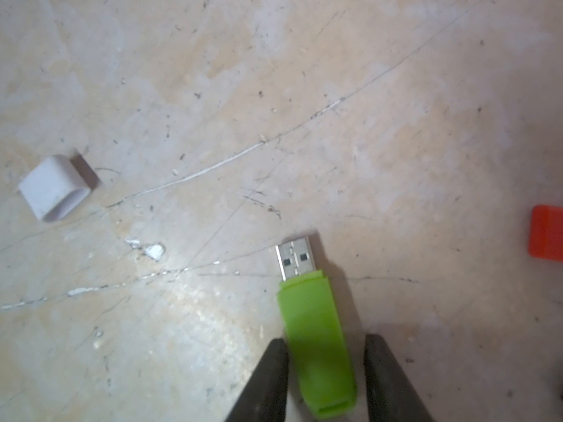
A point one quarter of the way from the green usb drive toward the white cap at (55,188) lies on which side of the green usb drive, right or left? left
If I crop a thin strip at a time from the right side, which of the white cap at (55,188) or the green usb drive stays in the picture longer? the white cap
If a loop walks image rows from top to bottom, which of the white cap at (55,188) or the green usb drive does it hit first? the white cap
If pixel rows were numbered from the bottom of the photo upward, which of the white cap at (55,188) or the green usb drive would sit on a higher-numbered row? the white cap
